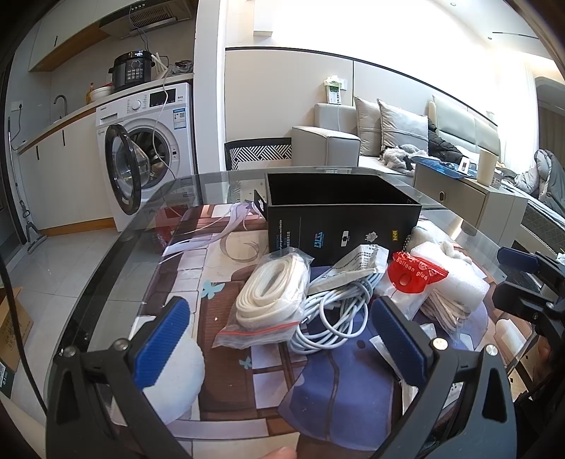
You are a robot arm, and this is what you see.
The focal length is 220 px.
<question>Guess how far the mat near x=226, y=268 is from the lens. Use m. Return JSON.</question>
<answer>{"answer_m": 0.237}</answer>
<question>Guess how far the red balloon-glue packet near x=413, y=273 is from the lens. Use m. Return JSON.</question>
<answer>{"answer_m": 0.165}</answer>
<question>Guess how far the point at x=114, y=118 is from the lens. Use m. Return JSON.</question>
<answer>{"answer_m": 0.799}</answer>
<question>Guess how far the bagged white strap near x=272, y=293 is from the lens. Use m. Return JSON.</question>
<answer>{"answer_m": 0.159}</answer>
<question>Guess how far the point at x=273, y=93 is from the lens. Use m. Return JSON.</question>
<answer>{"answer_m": 1.410}</answer>
<question>Guess how far the point at x=430, y=186 is from the lens. Use m. Return JSON.</question>
<answer>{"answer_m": 0.769}</answer>
<question>Could you figure out which of the point at x=214, y=58 and the open black box near x=338, y=215 is farther away? Return JSON.</question>
<answer>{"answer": "point at x=214, y=58"}</answer>
<question>Out of the point at x=456, y=307 and the point at x=160, y=192, which is closer in? Return JSON.</question>
<answer>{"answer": "point at x=456, y=307"}</answer>
